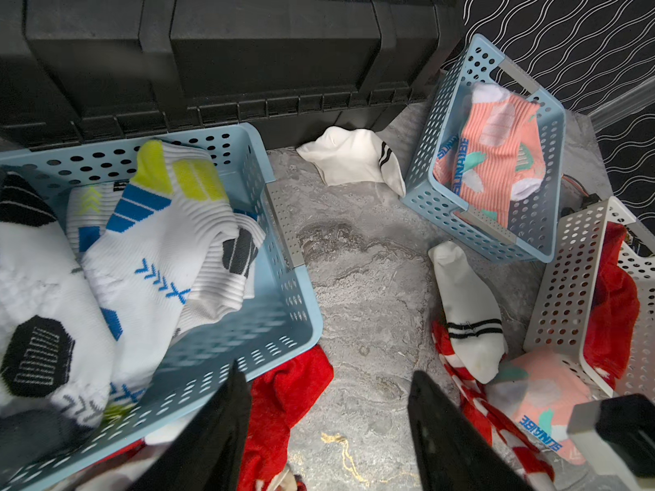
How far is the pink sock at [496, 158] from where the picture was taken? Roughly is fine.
The depth is 40 cm.

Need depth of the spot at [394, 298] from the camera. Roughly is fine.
I'd estimate 37 cm.

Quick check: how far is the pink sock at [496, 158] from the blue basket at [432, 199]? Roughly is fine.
Looks like 14 cm.

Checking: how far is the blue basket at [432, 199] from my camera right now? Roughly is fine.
It's 36 cm away.

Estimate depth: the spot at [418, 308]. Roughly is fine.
About 38 cm from the camera.

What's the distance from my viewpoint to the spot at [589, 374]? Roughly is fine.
Its depth is about 34 cm.

